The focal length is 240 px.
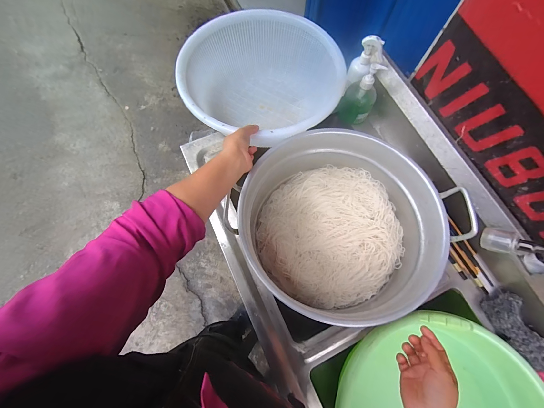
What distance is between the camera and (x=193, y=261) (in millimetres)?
1372

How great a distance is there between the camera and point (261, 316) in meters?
0.561

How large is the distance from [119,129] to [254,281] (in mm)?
1648

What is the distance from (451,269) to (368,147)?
1.203 ft

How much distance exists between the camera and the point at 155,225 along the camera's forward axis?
322 mm

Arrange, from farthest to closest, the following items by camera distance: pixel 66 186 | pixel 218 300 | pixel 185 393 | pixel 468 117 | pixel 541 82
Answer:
pixel 66 186 → pixel 218 300 → pixel 468 117 → pixel 541 82 → pixel 185 393

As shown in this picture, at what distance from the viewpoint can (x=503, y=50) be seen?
446 millimetres

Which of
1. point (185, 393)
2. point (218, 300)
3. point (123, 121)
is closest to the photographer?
point (185, 393)

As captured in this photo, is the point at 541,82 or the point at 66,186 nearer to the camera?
the point at 541,82

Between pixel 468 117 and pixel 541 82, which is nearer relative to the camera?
pixel 541 82

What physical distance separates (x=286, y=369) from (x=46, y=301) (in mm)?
491

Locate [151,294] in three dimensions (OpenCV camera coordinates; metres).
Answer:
(-0.148, 0.111, 0.299)

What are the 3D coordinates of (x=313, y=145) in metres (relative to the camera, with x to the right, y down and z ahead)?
(0.112, -0.158, 0.657)

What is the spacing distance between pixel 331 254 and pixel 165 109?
63.35 inches

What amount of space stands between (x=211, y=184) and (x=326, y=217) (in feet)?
1.209

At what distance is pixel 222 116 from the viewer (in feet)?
2.324

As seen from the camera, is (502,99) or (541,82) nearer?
(541,82)

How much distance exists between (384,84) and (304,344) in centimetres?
69.6

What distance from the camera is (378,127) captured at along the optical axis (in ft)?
2.387

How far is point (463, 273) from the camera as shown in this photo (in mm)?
608

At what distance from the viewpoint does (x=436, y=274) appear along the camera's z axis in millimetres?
489

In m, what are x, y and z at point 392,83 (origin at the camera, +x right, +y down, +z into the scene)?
(0.324, -0.323, 0.655)

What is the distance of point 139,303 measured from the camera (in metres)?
0.275
